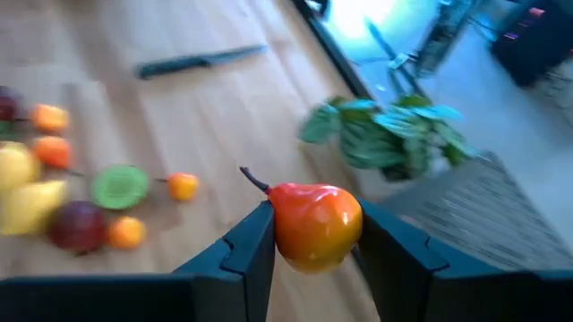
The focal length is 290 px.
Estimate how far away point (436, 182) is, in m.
0.279
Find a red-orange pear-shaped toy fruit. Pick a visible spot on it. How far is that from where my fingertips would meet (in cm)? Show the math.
Where the fingertips would meet: pixel (320, 210), depth: about 10.9 cm
Red-orange pear-shaped toy fruit: pixel (313, 224), depth: about 8.7 cm
Ahead = object depth - fingertip depth = 8.7 - 10.9 = -2.2 cm
Right of the fingertips: about -0.4 cm
Down from the fingertips: about 0.1 cm
Distance = sqrt(ahead^2 + right^2 + down^2) = sqrt((-2.2)^2 + (-0.4)^2 + 0.1^2) = 2.2 cm
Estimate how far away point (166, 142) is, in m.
0.371
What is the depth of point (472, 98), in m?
2.055
